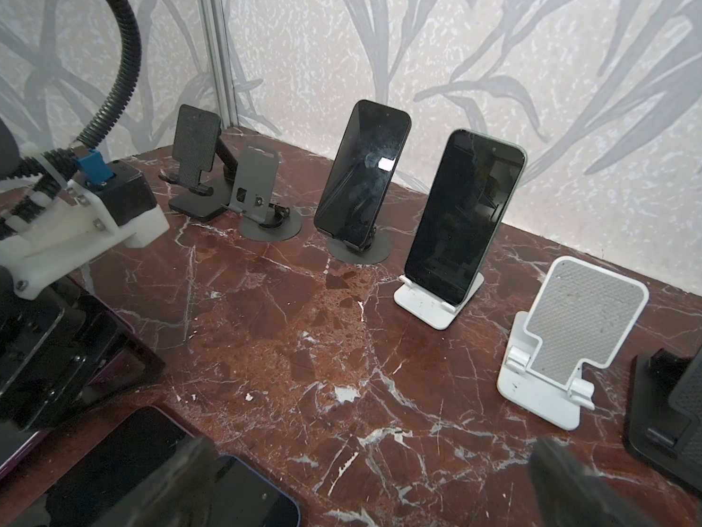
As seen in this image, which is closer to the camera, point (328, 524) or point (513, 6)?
point (328, 524)

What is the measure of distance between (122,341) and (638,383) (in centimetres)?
42.1

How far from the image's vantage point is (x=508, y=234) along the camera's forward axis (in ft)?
1.529

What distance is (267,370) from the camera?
0.921 feet

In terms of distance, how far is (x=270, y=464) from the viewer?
225 millimetres

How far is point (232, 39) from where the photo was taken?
68.5 cm

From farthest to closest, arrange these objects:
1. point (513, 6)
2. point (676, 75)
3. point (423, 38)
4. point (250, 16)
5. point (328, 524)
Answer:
point (250, 16) > point (423, 38) > point (513, 6) > point (676, 75) > point (328, 524)

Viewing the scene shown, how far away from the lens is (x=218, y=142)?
419 mm

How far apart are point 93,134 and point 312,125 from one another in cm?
51.0

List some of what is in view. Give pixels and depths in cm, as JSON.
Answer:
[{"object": "grey round stand", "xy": [351, 256], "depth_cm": 40.4}, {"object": "dark phone", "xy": [363, 175], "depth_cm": 36.2}, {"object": "small grey stand", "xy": [255, 180], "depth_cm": 39.4}, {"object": "green-edged phone", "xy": [461, 214], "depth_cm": 29.2}, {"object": "white folding stand", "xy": [427, 303], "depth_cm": 33.5}, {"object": "bare white stand", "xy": [574, 337], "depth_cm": 24.4}]

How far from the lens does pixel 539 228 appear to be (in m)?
0.503

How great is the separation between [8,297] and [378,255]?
0.317 metres

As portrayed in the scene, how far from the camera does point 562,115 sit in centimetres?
42.6

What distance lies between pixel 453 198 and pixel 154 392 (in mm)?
295

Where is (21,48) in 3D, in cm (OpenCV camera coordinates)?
(-47.1, -28.8, 49.4)

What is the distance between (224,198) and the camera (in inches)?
18.55

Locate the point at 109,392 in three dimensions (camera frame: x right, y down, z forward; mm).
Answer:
(-168, 85, 232)

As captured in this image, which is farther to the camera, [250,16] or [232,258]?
[250,16]
